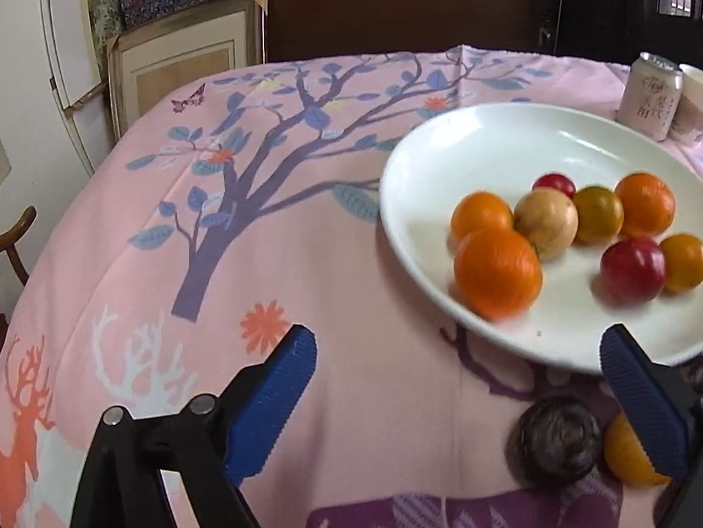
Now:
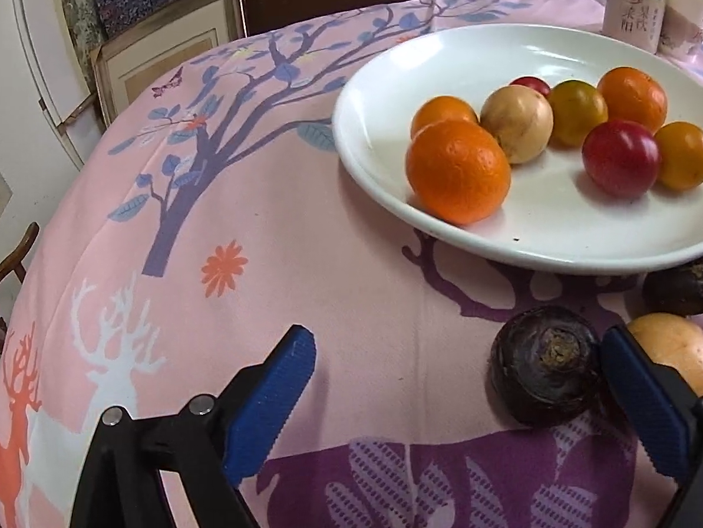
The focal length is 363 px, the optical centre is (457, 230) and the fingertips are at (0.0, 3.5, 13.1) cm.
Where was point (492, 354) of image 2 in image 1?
[512, 428]
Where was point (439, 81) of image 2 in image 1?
[473, 162]
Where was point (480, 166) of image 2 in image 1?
[522, 278]
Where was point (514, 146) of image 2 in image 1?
[543, 248]
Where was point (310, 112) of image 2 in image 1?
[344, 172]
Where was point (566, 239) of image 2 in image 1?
[580, 337]
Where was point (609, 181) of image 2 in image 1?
[620, 290]
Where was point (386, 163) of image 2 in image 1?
[425, 246]
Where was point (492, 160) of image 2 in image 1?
[531, 271]
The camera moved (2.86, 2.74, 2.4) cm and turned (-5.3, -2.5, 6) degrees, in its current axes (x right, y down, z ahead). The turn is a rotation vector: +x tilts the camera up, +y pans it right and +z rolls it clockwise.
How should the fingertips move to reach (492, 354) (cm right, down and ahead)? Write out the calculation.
Same point in image 1: (512, 428)
Lens distortion: too large to triangulate
Depth by eye ≈ 13.2 cm
Right of the camera ≈ 1.3 cm
Down from the camera ≈ 4.7 cm
From the fingertips = (right, down, depth) - fingertips = (1.3, 4.7, 13.2) - (0.0, 3.5, 13.1) = (1.3, 1.2, 0.1) cm
Would closing now pinch that exact spot? maybe
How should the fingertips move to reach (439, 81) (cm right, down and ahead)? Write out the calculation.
Same point in image 1: (473, 162)
Lens distortion: too large to triangulate
Depth by eye ≈ 24.9 cm
Right of the camera ≈ -1.3 cm
Down from the camera ≈ -10.9 cm
From the fingertips = (right, down, depth) - fingertips = (-1.3, -10.9, 24.9) - (0.0, 3.5, 13.1) = (-1.3, -14.4, 11.8) cm
Would closing now pinch that exact spot? no
